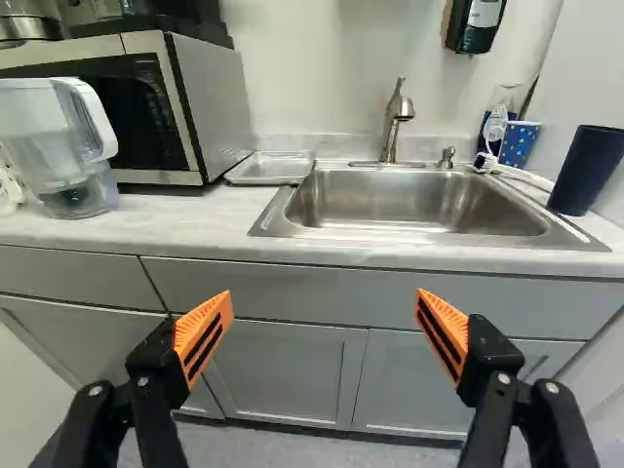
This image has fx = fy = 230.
How far is the blue patterned cup at pixel [519, 143] from me, looking through this camera? [cm] A rough figure will do. Answer: 66
Estimate depth: the steel sink at pixel [420, 201]. [cm] A rough figure will do. Answer: 79
Estimate the camera's range to the shallow metallic tray at pixel [273, 168]. [cm] A rough figure will do. Answer: 75
Distance from the microwave at pixel [211, 102] to the steel sink at pixel [420, 201]? [cm] A rough figure will do. Answer: 67
